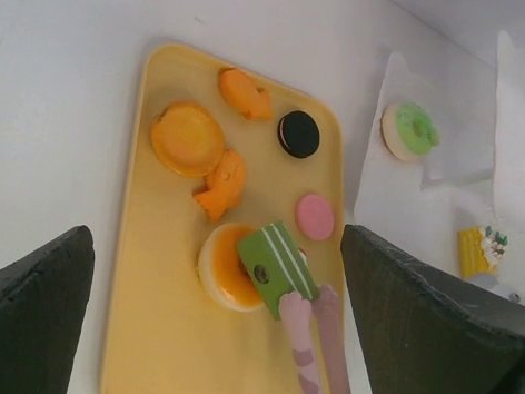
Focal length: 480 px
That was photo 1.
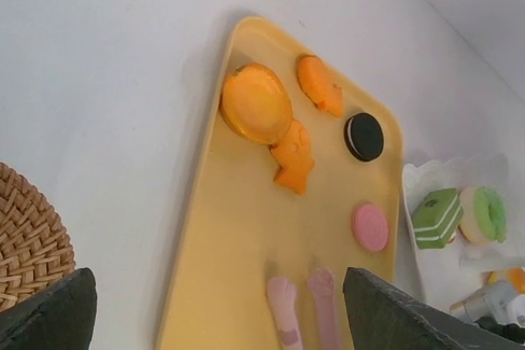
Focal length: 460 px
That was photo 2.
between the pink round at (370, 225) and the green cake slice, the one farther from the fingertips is the green cake slice.
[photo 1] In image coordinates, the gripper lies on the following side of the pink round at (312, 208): left.
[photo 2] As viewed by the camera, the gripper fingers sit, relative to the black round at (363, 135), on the left.
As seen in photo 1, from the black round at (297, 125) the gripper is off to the left.
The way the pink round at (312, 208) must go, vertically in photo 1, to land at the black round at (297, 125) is up.
